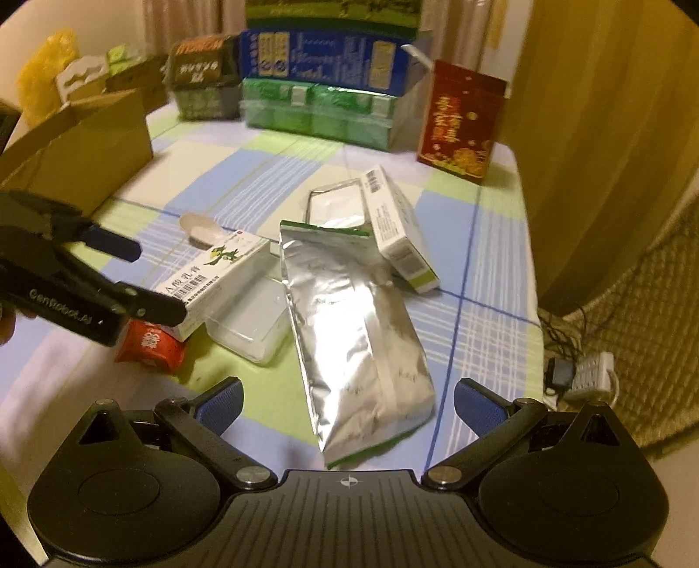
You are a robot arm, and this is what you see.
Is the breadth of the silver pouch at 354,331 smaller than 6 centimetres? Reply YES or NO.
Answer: NO
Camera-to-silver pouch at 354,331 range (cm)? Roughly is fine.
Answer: 21 centimetres
